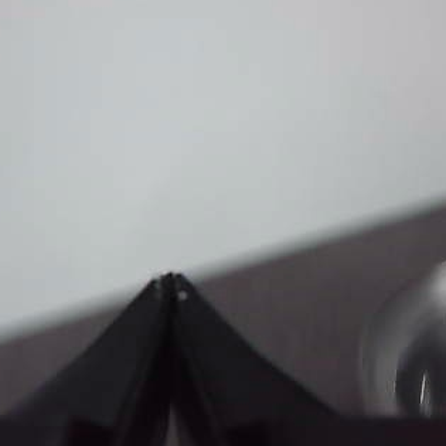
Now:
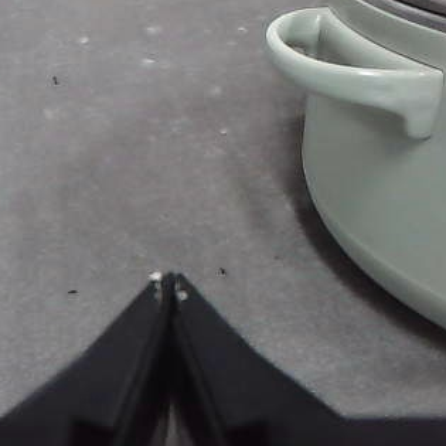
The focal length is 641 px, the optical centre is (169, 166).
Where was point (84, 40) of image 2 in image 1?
hidden
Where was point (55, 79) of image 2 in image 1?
hidden
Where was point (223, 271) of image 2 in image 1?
out of view
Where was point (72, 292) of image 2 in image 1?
out of view
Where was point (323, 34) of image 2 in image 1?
out of view
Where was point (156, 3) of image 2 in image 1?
hidden
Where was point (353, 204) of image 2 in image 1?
out of view
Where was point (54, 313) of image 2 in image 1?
out of view
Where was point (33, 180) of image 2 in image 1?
out of view
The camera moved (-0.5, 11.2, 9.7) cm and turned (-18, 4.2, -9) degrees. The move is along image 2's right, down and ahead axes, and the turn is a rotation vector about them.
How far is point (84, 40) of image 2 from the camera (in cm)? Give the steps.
Same point in image 1: hidden, so can't triangulate
Estimated depth ≈ 57.7 cm
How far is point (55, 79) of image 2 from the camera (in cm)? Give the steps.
Same point in image 1: hidden, so can't triangulate
Estimated depth ≈ 51.1 cm
